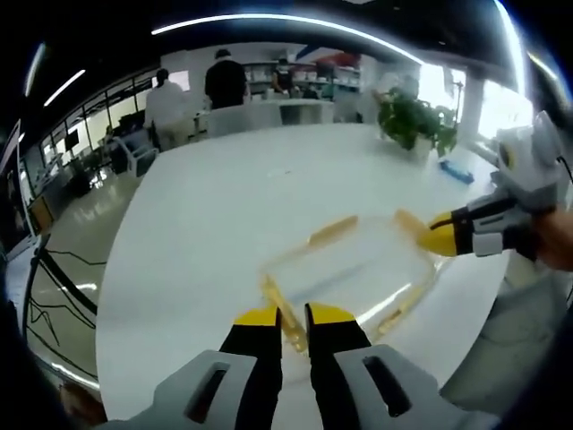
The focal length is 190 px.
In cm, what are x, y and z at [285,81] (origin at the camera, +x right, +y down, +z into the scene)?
(-13.0, -259.8, 299.2)

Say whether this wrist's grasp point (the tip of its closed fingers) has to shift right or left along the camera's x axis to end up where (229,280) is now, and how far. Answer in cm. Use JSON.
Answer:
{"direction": "left", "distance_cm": 9.1}

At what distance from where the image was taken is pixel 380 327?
19.6cm

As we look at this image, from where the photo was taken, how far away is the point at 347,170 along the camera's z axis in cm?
54.5

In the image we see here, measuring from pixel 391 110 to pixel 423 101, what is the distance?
15.6 cm

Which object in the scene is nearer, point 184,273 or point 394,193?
point 184,273

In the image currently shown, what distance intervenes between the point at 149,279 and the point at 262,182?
0.36 meters

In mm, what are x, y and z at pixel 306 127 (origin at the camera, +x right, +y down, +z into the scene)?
(86, -514, 1023)

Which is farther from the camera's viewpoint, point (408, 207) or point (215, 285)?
point (408, 207)

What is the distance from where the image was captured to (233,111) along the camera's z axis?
0.88 meters

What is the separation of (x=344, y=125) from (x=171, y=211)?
110.7cm

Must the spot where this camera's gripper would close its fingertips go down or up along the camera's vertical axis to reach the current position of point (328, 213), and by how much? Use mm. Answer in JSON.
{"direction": "up", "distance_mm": 55}

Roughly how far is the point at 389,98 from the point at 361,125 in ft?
1.85

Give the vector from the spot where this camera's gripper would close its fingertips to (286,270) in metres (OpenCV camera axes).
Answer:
(-0.005, 0.032, 0.156)

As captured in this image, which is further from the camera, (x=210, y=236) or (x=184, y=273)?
(x=210, y=236)

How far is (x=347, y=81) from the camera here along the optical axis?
3860 millimetres

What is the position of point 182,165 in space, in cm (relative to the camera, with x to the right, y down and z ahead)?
(-43.4, -20.0, 64.2)

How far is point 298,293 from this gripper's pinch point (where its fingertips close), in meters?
0.14

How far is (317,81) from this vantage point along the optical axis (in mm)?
3659

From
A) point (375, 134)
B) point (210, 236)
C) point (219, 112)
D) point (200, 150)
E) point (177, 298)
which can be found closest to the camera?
point (177, 298)

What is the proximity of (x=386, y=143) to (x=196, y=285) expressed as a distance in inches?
38.05

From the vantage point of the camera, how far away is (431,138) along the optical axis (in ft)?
1.84

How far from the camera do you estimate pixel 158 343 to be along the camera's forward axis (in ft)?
0.55

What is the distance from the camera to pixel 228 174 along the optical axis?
21.28 inches

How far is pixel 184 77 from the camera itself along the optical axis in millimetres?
1691

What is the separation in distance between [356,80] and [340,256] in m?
5.37

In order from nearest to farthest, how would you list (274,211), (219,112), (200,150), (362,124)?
(274,211), (200,150), (219,112), (362,124)
